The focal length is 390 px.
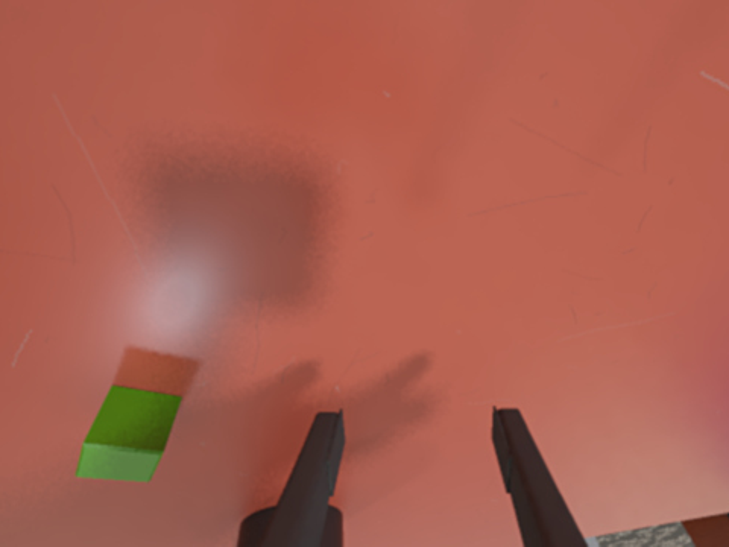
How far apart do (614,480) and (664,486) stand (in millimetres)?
71

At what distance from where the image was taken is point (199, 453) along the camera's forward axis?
19.3 centimetres

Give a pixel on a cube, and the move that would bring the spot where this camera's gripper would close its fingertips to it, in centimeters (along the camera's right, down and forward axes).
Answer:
[128, 435], offset (-9.5, 1.7, 4.5)

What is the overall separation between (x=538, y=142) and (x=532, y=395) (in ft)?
0.45

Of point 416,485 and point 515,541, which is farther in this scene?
point 515,541

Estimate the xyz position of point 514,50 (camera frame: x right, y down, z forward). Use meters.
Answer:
(0.036, -0.052, 0.087)

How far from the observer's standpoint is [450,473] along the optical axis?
23.7 centimetres

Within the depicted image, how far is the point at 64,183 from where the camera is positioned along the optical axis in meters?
0.10

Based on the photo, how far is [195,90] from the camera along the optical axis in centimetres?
9.1

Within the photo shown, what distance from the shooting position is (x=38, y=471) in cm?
19.1

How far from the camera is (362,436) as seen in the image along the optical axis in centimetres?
19.7

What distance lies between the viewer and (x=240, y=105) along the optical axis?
0.307 feet

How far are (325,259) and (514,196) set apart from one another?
61 mm

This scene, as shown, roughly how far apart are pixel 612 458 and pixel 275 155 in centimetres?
29.2

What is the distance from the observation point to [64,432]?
173 mm

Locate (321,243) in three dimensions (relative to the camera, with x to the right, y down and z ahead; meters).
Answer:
(-0.012, -0.009, 0.120)

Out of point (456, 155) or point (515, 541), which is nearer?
point (456, 155)

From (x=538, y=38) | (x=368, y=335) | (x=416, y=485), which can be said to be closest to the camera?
(x=538, y=38)
